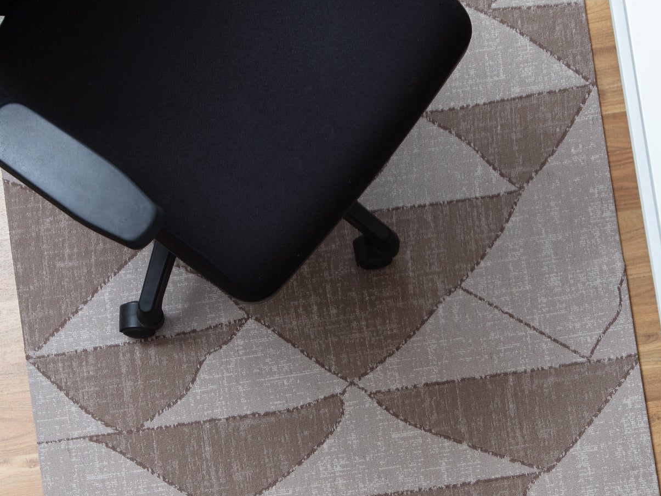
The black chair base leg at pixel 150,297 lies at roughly 171.9 cm from the camera.
